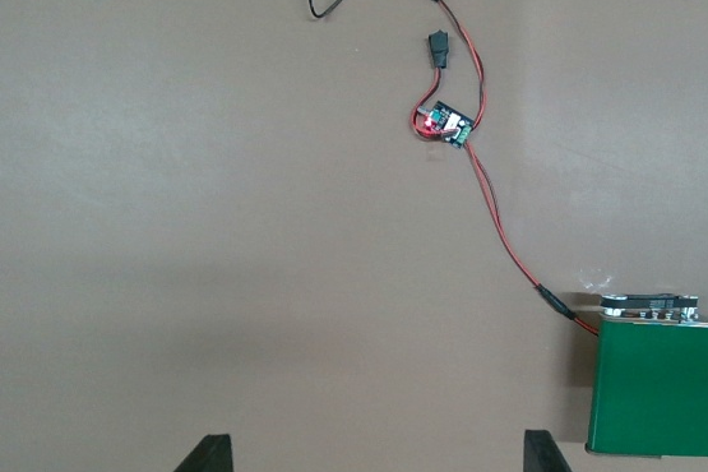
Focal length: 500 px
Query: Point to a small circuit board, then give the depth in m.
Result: (445, 124), 0.558 meters
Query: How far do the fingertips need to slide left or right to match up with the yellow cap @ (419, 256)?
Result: Not in frame.
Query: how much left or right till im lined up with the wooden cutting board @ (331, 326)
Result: Wooden cutting board not visible.
